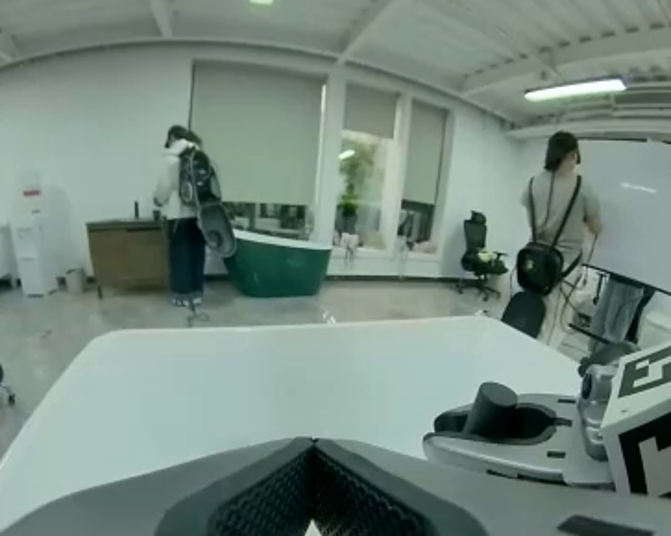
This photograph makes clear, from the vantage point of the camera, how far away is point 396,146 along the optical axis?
3626 millimetres

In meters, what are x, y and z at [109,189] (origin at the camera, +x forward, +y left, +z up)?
(2.507, 2.438, 0.937)

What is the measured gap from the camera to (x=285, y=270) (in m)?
2.744

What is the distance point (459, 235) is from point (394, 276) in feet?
4.180

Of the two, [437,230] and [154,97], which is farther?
[437,230]

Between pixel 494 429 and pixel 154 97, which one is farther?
pixel 154 97

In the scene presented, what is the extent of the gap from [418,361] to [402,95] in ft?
12.394

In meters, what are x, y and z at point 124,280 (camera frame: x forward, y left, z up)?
(2.264, 2.011, -0.071)

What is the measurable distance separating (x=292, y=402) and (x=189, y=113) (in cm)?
326.3

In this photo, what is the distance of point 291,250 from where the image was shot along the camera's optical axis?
270.1cm

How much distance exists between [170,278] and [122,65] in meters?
2.512

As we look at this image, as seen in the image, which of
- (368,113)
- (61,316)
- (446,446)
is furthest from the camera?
(368,113)

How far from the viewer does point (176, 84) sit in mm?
2540

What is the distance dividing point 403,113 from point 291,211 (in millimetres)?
1989

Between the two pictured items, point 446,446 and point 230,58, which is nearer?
point 446,446

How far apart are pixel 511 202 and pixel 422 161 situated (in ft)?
6.372

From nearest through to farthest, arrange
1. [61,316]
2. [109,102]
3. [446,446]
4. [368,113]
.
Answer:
[446,446]
[61,316]
[109,102]
[368,113]

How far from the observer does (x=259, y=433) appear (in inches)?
19.32

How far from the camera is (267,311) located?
7.950ft

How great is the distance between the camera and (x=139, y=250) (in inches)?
89.23

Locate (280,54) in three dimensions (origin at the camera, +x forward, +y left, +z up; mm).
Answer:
(2838, 581, 2486)

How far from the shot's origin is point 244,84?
287.1 centimetres

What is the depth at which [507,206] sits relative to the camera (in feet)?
14.720
